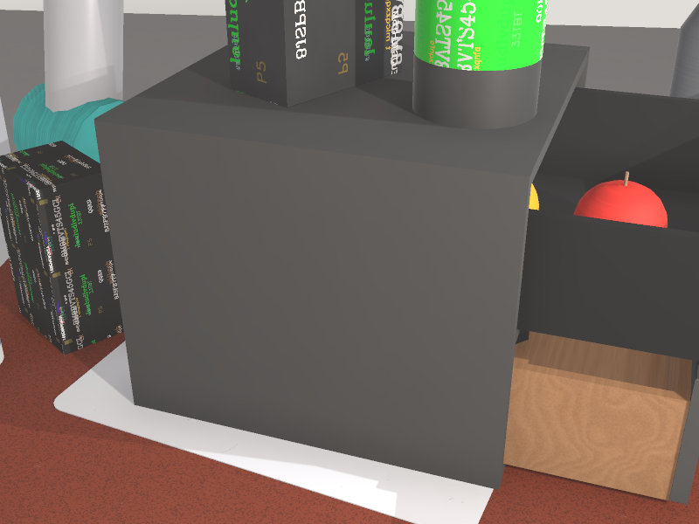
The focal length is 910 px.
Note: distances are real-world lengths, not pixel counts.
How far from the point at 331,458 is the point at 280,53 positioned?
0.298 metres

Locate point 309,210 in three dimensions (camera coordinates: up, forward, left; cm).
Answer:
(3.4, 59.7, 2.6)

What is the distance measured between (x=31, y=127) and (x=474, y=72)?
0.496m

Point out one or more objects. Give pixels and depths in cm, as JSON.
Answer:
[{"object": "box", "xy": [60, 244], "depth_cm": 76.1}]

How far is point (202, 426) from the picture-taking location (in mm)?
714

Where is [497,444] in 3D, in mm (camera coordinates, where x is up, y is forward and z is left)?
(-127, 632, -103)

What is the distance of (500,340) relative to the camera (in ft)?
1.944

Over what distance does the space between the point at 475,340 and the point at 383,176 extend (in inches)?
4.96

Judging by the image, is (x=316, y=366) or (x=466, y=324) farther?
(x=316, y=366)

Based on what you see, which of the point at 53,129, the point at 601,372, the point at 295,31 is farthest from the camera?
the point at 53,129

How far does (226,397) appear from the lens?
27.54 inches

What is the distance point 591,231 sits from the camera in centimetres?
55.6

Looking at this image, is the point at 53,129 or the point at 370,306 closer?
the point at 370,306

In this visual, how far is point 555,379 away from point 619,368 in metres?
0.171

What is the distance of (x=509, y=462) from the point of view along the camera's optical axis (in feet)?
2.155

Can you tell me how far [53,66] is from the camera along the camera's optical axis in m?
0.862

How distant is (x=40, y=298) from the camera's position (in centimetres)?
80.3

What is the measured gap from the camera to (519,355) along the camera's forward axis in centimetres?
77.7
